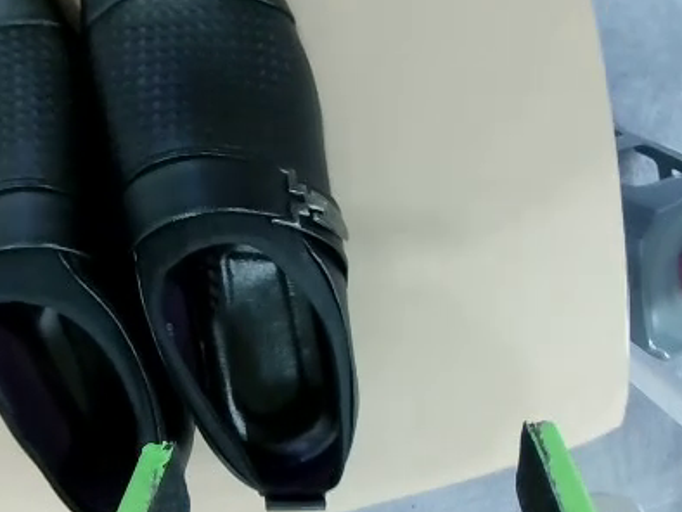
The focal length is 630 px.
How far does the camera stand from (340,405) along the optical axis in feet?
0.762

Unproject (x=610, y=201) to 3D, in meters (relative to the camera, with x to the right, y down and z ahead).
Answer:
(0.145, -0.029, 0.317)

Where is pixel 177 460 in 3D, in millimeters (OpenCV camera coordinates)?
(-37, 47, 134)

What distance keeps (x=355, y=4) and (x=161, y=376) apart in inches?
7.22

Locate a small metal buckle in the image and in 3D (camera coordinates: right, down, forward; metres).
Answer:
(310,204), at (-0.010, -0.018, 0.217)

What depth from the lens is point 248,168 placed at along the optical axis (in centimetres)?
20.8

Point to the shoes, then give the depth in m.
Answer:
[206, 113], 0.213 m

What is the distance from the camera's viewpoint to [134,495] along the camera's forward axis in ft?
0.382

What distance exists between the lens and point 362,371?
321 mm

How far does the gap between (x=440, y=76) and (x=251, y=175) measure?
0.410 ft

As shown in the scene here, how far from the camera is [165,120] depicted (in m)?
0.208

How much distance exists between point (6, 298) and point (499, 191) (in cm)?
22.9

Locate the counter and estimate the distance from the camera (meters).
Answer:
[457, 78], 0.288 meters

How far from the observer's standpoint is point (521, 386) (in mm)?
337

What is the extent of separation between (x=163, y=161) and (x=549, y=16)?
204mm

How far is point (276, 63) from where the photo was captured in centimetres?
23.4

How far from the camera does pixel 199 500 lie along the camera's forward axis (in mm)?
330

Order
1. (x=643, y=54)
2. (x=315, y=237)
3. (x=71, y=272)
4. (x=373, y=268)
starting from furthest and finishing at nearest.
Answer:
(x=643, y=54) → (x=373, y=268) → (x=315, y=237) → (x=71, y=272)

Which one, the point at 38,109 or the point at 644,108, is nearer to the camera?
the point at 38,109

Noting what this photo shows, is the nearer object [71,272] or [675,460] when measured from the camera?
[71,272]
